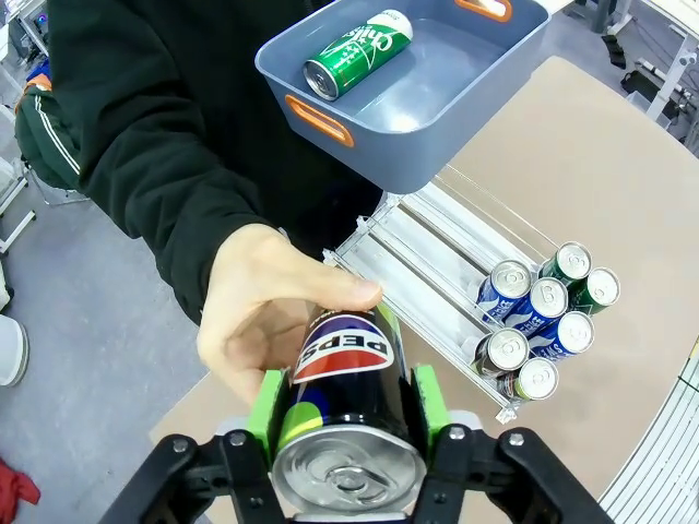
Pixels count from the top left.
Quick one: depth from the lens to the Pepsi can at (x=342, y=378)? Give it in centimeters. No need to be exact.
About 12 cm
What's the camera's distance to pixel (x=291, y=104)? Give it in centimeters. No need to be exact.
About 34 cm
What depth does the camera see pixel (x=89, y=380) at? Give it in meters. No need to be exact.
About 1.52 m
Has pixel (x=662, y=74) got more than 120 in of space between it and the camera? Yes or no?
No
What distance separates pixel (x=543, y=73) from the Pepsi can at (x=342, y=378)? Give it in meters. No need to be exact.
About 0.90 m
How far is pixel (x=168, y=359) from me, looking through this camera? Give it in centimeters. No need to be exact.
About 154 cm
